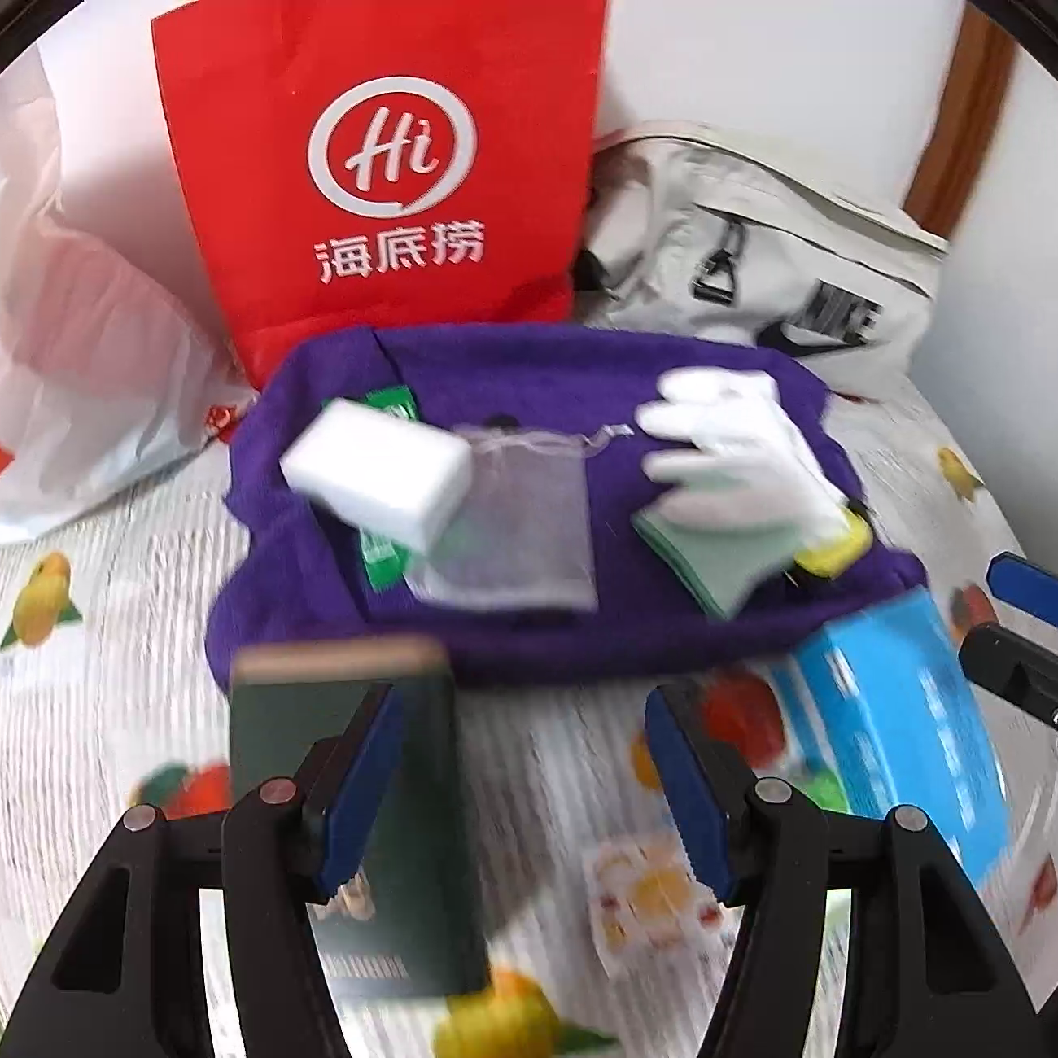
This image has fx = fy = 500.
Prompt: to bring the pale green cloth at (705, 562) to the dark green book, closer to camera or farther from camera?
[A] closer [B] farther
Response: A

Prompt: To place the blue box at (900, 733) at the yellow sponge, would a person move it down or up in the picture?
[A] up [B] down
Response: A

Prompt: The red paper bag at (387, 180) is fixed. To meet it, should the dark green book go farther from the camera or closer to the camera? Pick one of those two.
[A] farther [B] closer
Response: A

Prompt: In terms of the image's left and right, which way does the pale green cloth at (705, 562) go to reach the dark green book?
[A] left [B] right
Response: A

Prompt: Which direction in the image, down or up, should the dark green book be moved toward the red paper bag at (387, 180)?
[A] down [B] up
Response: B

Prompt: Seen from the wrist camera, is moving the blue box at (900, 733) toward the dark green book a move to the right or to the left?
[A] left [B] right
Response: A

Prompt: Which direction, right or left, gets the white sponge block at (379, 477) over to the blue box at (900, 733)?
[A] right [B] left
Response: A

